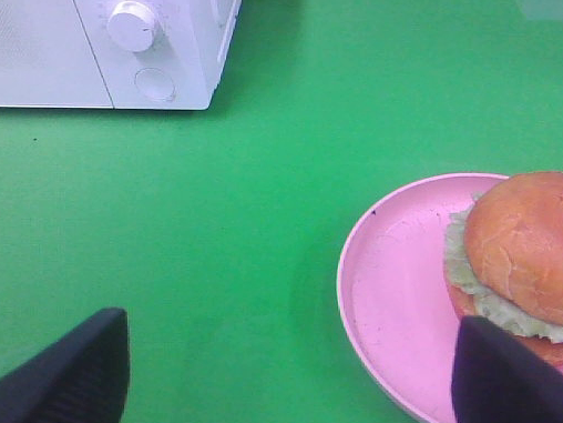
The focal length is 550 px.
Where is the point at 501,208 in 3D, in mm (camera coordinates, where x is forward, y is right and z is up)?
(328, 131, 2)

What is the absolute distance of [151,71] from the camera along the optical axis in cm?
48.7

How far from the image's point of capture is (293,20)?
632 millimetres

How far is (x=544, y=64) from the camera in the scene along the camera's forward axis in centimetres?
55.4

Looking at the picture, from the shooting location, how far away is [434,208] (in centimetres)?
43.5

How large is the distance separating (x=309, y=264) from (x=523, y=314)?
0.156 metres

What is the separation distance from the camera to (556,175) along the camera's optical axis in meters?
0.331

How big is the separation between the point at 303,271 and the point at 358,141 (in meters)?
0.147

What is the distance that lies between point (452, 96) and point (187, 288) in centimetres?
31.3

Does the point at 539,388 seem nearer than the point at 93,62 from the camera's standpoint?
Yes

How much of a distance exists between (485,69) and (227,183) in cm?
29.0

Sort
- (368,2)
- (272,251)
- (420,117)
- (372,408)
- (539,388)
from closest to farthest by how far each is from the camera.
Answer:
(539,388), (372,408), (272,251), (420,117), (368,2)

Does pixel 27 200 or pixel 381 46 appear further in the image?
pixel 381 46

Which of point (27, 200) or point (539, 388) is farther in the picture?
point (27, 200)

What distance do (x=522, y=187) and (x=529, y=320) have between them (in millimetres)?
78

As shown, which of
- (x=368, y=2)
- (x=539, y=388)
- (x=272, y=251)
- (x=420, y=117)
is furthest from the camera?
(x=368, y=2)

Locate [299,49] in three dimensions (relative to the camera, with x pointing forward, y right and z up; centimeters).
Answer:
(59.7, 2.0, 17.5)

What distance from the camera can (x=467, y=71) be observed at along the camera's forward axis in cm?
55.6

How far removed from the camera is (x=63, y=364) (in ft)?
0.294

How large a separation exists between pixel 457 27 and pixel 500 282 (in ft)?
1.239

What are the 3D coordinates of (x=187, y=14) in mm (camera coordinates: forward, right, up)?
(444, -74, 156)

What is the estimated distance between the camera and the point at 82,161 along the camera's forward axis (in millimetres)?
508

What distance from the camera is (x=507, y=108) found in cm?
51.7
